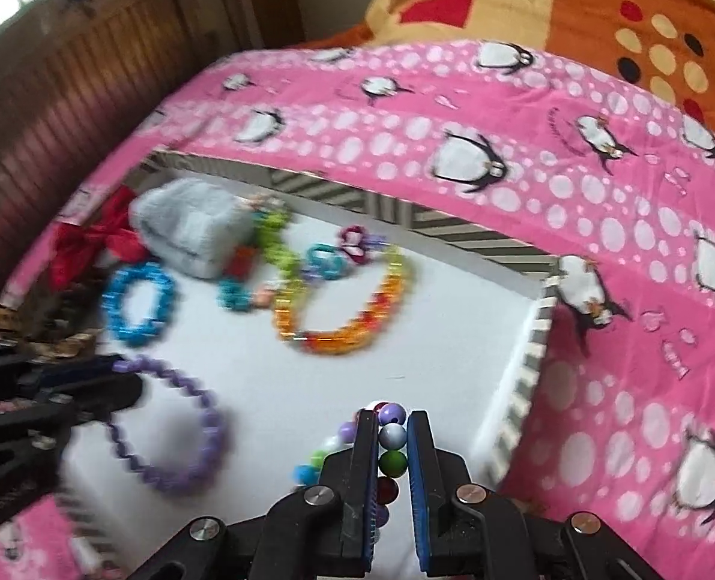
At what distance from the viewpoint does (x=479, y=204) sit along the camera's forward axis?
222 mm

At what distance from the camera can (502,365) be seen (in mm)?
166

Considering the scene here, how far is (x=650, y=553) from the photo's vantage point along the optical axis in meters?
0.097

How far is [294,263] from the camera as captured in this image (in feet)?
0.697

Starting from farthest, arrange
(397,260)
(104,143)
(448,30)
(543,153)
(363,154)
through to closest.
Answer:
(104,143), (448,30), (363,154), (543,153), (397,260)

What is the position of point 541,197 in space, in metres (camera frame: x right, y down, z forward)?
(0.117, -0.063, 0.212)

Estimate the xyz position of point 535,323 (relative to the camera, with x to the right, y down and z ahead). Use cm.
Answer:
(8.1, 1.4, 15.5)

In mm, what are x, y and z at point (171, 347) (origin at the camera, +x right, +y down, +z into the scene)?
(-110, 31, 198)

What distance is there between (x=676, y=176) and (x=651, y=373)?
16.7 centimetres

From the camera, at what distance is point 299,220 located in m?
0.240

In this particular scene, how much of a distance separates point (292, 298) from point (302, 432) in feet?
0.241

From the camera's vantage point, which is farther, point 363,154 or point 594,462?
point 363,154

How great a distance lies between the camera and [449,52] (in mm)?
289

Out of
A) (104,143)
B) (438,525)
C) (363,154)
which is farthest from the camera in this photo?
(104,143)

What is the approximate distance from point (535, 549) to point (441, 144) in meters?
0.248

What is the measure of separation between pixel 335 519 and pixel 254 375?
4.90 inches

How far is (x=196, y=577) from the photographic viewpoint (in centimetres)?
4.4

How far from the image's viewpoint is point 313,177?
21.1 cm

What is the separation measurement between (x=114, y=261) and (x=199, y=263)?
10.5cm

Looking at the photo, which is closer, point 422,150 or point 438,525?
point 438,525

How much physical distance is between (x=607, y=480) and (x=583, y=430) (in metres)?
0.028

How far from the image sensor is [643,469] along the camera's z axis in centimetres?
12.2

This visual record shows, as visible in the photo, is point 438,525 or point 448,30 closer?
point 438,525
